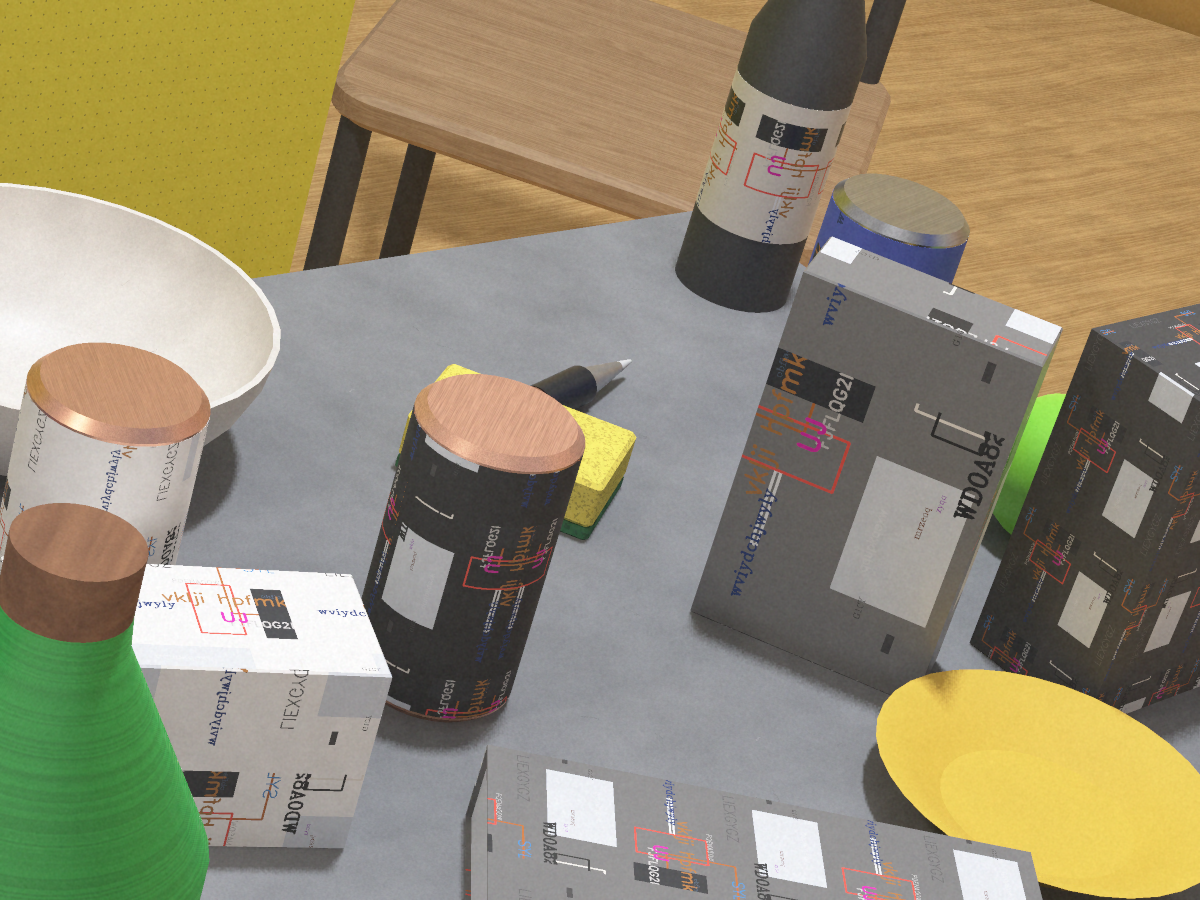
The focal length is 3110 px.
[request] From where this photo was taken, how far away is the spot at (169, 869), in cm? Write numbers in words.
[reply] sixty-nine centimetres
[request] From where this photo was taken, how far away is the can at (469, 542), in cm? Write numbers in words.
[reply] one hundred fifteen centimetres
[request] From where this photo was taken, how far away is the plate at (1046, 780), in cm? Write numbers in words.
[reply] one hundred twenty-six centimetres
[request] From where this photo was taken, how far away is the box at (873, 466), in cm? Write numbers in words.
[reply] one hundred twenty-six centimetres
